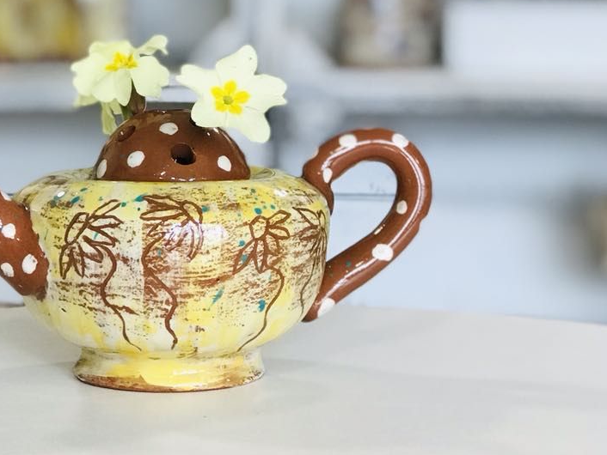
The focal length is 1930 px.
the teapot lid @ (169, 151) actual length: 40 mm
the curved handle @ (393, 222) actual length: 60 mm
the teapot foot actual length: 53 mm
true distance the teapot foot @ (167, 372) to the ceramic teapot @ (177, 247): 41 mm
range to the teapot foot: 536 mm
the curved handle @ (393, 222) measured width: 37 mm
